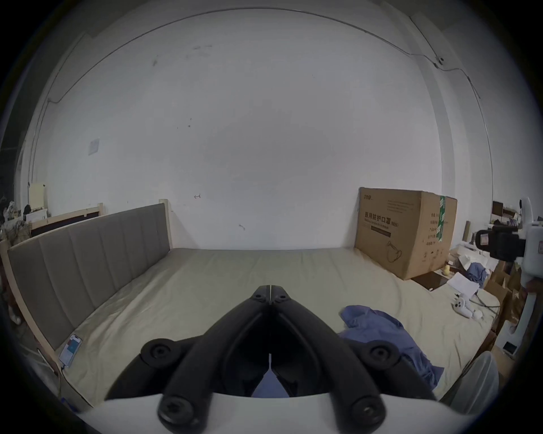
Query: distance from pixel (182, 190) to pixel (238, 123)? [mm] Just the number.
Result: 645
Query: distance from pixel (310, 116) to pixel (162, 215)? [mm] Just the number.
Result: 1316
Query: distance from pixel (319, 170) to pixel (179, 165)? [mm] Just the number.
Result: 1044
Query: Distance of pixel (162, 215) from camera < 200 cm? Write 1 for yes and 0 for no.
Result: 1
